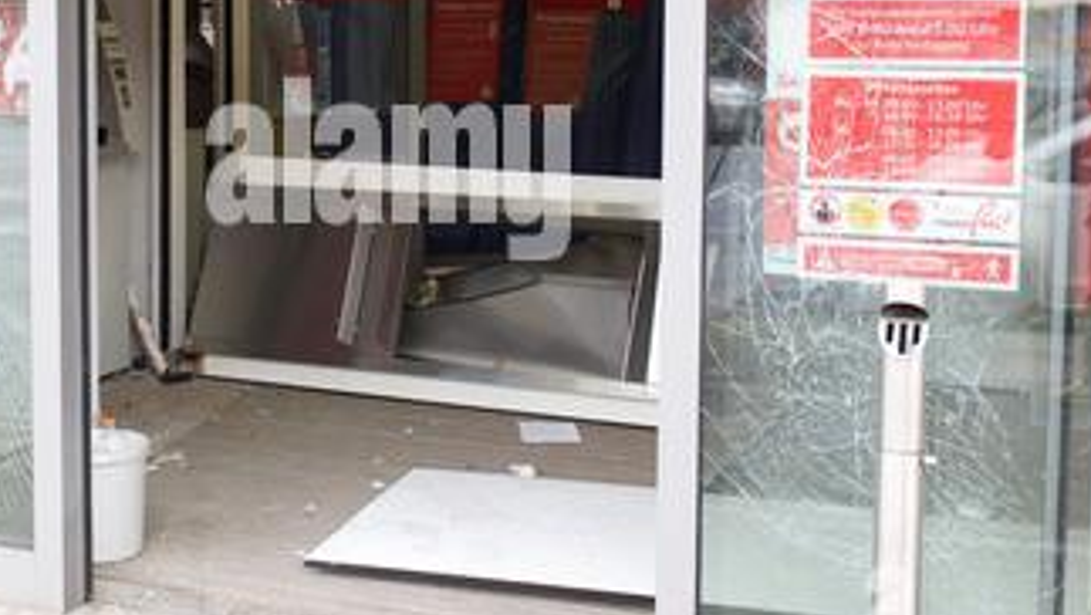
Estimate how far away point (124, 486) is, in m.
4.578
